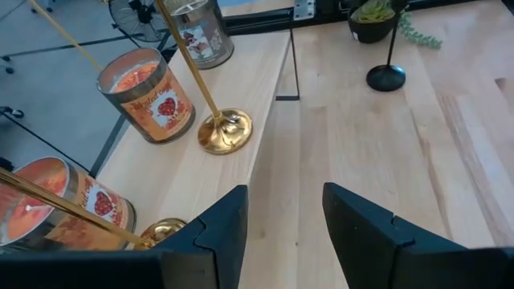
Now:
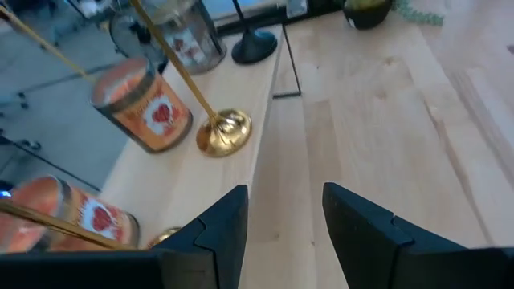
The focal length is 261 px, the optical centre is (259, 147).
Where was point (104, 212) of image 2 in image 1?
[105, 197]
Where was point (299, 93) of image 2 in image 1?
[298, 97]
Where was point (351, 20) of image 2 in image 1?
[355, 32]
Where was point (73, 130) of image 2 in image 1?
[61, 102]
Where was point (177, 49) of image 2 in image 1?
[187, 42]
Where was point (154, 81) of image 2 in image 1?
[164, 75]
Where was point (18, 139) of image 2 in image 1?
[2, 105]
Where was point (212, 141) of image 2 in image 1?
[213, 139]
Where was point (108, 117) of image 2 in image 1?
[113, 103]
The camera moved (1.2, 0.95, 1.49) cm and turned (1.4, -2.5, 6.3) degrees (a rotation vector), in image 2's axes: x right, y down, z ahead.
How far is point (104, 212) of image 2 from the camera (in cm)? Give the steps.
Same point in image 1: (105, 197)
Lens distortion: small
Without the rotation = (105, 197) rotated by (-1.4, 2.5, -6.3) degrees = (126, 218)
Shift in x = 126 − 104 = 22 px
Pixels from centre = 126 − 259 = -133 px
Depth = (focal length × move right − pixels from centre × move ahead) ÷ shift = (261 × 1.2 − (-133) × 1.49) ÷ 22 = (313.2 − (-198.17)) ÷ 22 = 511.37 ÷ 22 = 23.2 cm
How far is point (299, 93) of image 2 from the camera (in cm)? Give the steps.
Same point in image 1: (298, 97)
Lens distortion: small
Without the rotation = (298, 97) rotated by (-1.4, 2.5, -6.3) degrees = (304, 99)
Shift in y = 99 − 93 = 6 px, too small to triangulate
Estimated depth ≈ 51.0 cm
